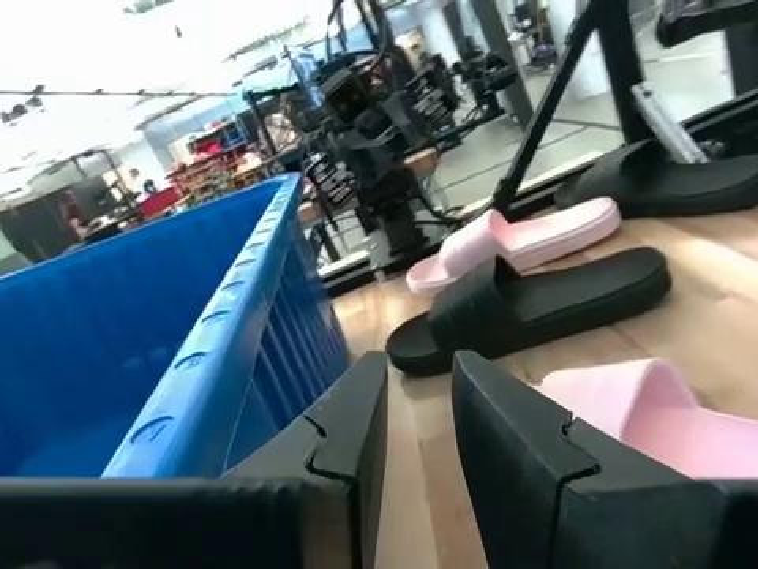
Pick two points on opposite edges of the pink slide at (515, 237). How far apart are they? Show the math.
Actual size ≈ 24.7 cm
Edge pixels: (412, 266), (618, 210)
Apparent size = √((618 − 412)² + (266 − 210)²) = 213 px
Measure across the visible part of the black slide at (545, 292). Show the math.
Actual size ≈ 25.3 cm
Edge pixels: (387, 340), (664, 258)
Apparent size = √((664 − 387)² + (340 − 258)²) = 289 px
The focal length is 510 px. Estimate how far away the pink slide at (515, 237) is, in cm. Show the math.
Depth = focal length × actual size / apparent size = 510 × 24.7 / 213 = 59.1 cm
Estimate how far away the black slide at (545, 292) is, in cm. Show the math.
Depth = focal length × actual size / apparent size = 510 × 25.3 / 289 = 44.6 cm
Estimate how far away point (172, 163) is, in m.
5.89
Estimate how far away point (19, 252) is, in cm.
518.7
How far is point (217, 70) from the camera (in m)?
5.54
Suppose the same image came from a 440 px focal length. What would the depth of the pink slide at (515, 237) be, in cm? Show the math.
Depth = focal length × actual size / apparent size = 440 × 24.7 / 213 = 51.0 cm
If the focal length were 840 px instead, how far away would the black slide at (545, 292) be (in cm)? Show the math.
Depth = focal length × actual size / apparent size = 840 × 25.3 / 289 = 73.5 cm
